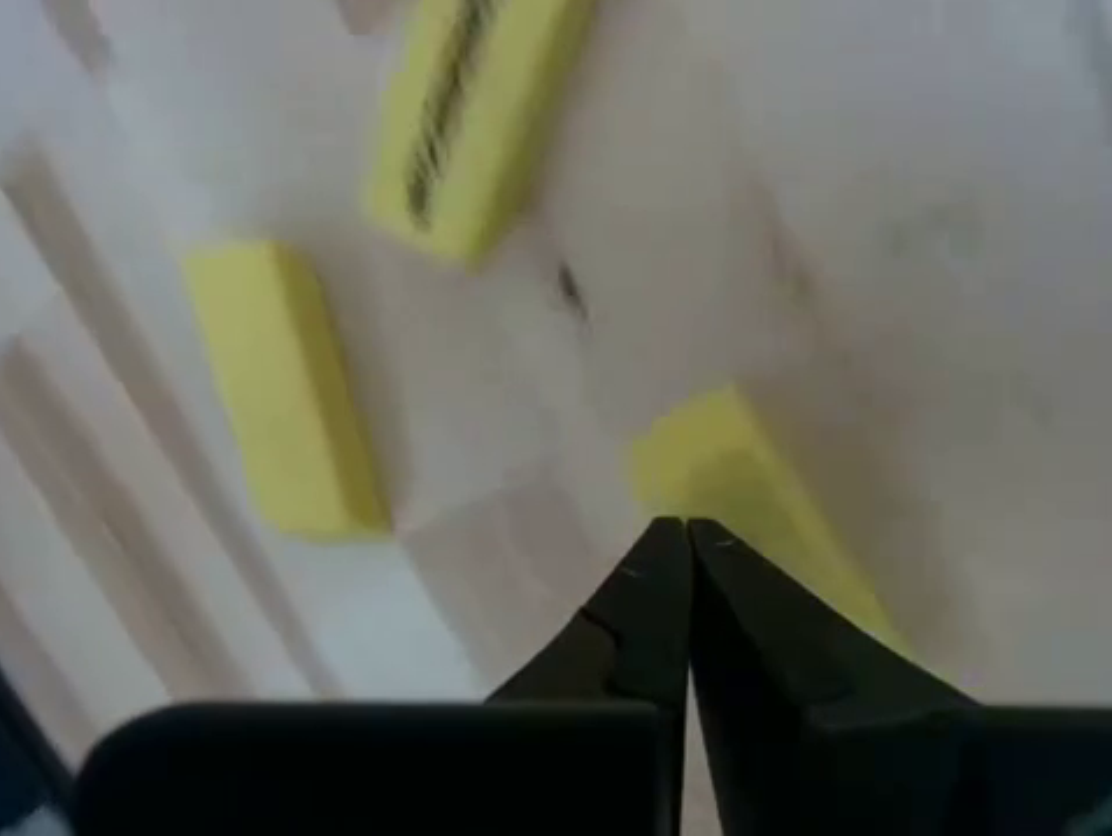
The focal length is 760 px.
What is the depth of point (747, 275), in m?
0.112
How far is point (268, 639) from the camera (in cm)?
16.7
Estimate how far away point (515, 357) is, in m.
0.128
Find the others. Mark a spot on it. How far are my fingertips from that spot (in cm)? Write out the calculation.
Where the fingertips would meet: at (687, 549), depth ≈ 10.9 cm
Others: at (289, 380), depth ≈ 13.1 cm
Ahead = object depth - fingertip depth = 13.1 - 10.9 = 2.2 cm
Right of the fingertips ≈ -6.7 cm
Down from the fingertips ≈ -2.5 cm
Total distance = sqrt(ahead^2 + right^2 + down^2) = sqrt(2.2^2 + (-6.7)^2 + (-2.5)^2) = 7.5 cm
